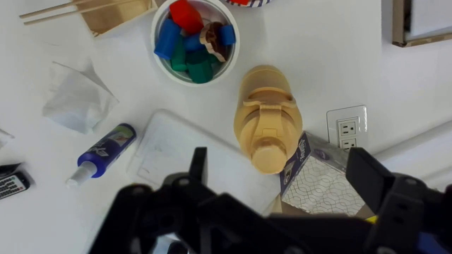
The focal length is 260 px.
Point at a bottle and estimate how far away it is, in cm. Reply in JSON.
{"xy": [267, 120], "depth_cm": 27.2}
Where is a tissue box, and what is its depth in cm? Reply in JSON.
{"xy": [323, 183], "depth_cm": 45.4}
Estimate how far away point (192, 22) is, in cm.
42.9
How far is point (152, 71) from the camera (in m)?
0.517
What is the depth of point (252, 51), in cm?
48.2
